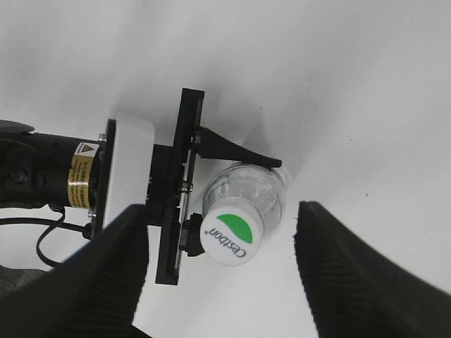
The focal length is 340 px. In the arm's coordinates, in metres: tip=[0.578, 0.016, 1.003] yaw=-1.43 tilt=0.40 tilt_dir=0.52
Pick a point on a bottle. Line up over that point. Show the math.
Bottle: at (243, 205)
Spot straight below the gripper: (239, 197)
Error right in the picture ~ 0.002 m
Error up in the picture ~ -0.004 m
Picture right, in the arm's axes = (cos(yaw), sin(yaw)) = (cos(-1.43), sin(-1.43)) = (0.140, -0.990)
Picture up, in the arm's axes = (-sin(yaw), cos(yaw)) = (0.990, 0.140)
Move = error right * picture right + error up * picture up = 0.002 * (0.140, -0.990) + (-0.004) * (0.990, 0.140) = (-0.004, -0.003) m
Target = tip + move = (0.578, 0.016) + (-0.004, -0.003) = (0.574, 0.013) m
Distance to move = sqrt((-0.004)**2 + (-0.003)**2) = 0.005 m
Lined up before the move (within 0.02 m)? 0.005 < 0.02, so yes
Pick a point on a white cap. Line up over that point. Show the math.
White cap: at (232, 224)
Spot straight below the gripper: (239, 197)
Error right in the picture ~ -0.003 m
Error up in the picture ~ -0.013 m
Picture right, in the arm's axes = (cos(yaw), sin(yaw)) = (cos(-1.43), sin(-1.43)) = (0.140, -0.990)
Picture up, in the arm's axes = (-sin(yaw), cos(yaw)) = (0.990, 0.140)
Move = error right * picture right + error up * picture up = -0.003 * (0.140, -0.990) + (-0.013) * (0.990, 0.140) = (-0.013, 0.001) m
Target = tip + move = (0.578, 0.016) + (-0.013, 0.001) = (0.565, 0.017) m
Distance to move = sqrt((-0.013)**2 + 0.001**2) = 0.013 m
Lined up before the move (within 0.02 m)? 0.013 < 0.02, so yes
